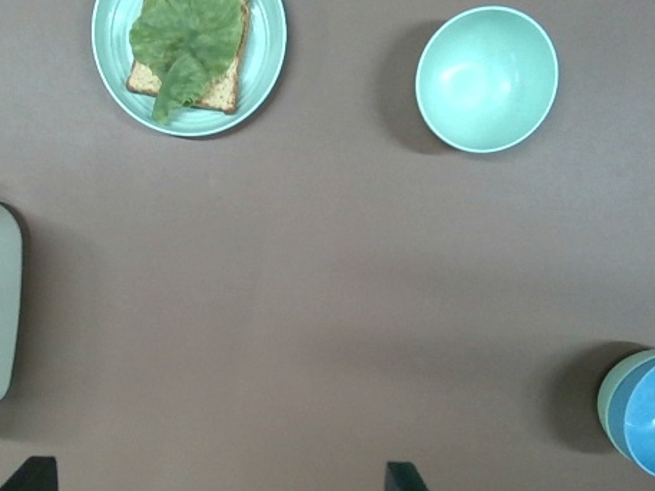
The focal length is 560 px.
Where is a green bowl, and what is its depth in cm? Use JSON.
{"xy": [486, 82], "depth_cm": 56.9}
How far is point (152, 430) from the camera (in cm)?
67.4
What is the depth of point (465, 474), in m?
0.67
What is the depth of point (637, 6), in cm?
56.0
